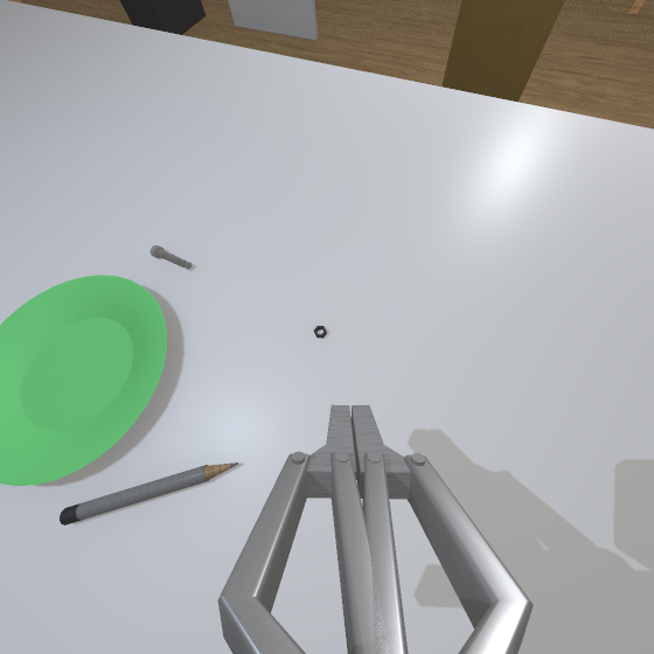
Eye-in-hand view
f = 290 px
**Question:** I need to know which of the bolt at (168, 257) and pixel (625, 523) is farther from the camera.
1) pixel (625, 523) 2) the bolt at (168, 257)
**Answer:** 2

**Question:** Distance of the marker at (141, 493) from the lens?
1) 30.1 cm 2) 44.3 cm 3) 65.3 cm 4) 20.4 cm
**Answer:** 4

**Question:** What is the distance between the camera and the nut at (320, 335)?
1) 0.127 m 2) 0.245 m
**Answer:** 2

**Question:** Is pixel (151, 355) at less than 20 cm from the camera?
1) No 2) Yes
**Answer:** 1

